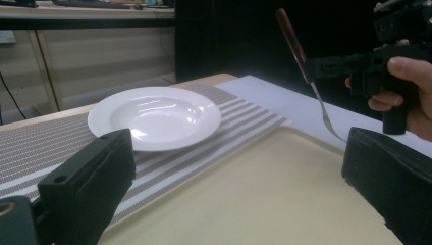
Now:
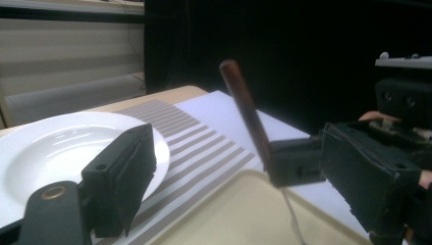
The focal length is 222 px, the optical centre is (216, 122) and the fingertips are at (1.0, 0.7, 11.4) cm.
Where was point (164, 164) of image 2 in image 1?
[217, 122]
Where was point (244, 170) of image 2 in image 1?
[280, 126]
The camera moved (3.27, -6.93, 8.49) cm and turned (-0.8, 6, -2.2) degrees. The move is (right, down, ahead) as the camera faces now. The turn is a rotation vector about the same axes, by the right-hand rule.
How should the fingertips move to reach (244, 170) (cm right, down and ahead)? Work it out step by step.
Same point in image 1: (280, 126)
Lens distortion: small
Without the rotation = (280, 126) rotated by (0.8, -6, 2.2) degrees = (255, 125)
Parallax in y = 125 − 170 = -45 px
Pixels from centre = 125 − 122 = 3 px
Depth = (focal length × move down − pixels from centre × move ahead) / parallax = (222 × (-6.93) − 3 × 8.49) / (-45) = (-1538.46 − 25.47) / (-45) = -1563.93 / (-45) = 34.8 cm
Right of the camera = (x − centre x) × depth / focal length = (244 − 216) × 34.8 / 222 = 4.4 cm
Down from the camera = (y − centre y) × depth / focal length = (170 − 122) × 34.8 / 222 = 7.5 cm
From the fingertips = (right, down, depth) − fingertips = (4.4, 7.5, 34.8) − (1.0, 0.7, 11.4) = (3.4, 6.8, 23.4) cm
Would the fingertips close on that exact spot? no
